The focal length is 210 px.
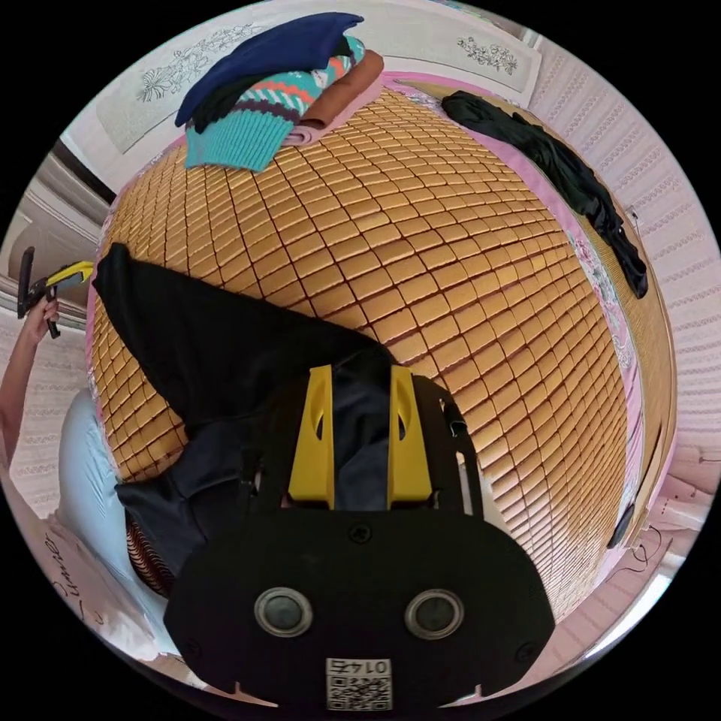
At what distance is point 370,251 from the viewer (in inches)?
7.50

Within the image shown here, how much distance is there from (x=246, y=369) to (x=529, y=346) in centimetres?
29.3

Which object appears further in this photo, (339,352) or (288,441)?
(339,352)

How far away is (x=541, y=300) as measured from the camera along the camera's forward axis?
19.7 cm

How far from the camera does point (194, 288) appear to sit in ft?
0.584

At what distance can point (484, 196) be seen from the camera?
20.6cm

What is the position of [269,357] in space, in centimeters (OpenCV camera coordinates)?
(-7.9, -0.9, 17.4)

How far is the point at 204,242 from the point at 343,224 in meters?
0.173

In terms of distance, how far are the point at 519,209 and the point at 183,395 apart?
0.493 m

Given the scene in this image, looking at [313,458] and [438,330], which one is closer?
[313,458]

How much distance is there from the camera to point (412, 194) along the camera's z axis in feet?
0.656

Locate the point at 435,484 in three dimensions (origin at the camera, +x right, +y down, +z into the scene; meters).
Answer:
(0.024, 0.038, 0.060)

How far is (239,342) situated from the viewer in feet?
0.574

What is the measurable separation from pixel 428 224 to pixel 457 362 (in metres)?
0.155

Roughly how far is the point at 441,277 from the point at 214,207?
11.99 inches

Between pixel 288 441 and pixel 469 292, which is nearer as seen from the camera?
pixel 288 441

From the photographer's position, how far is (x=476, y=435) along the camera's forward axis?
0.182m

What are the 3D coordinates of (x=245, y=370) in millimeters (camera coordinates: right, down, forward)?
(-103, 3, 173)

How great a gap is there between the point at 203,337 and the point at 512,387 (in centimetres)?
31.9

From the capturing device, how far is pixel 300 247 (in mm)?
189

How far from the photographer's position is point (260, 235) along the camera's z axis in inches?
7.45
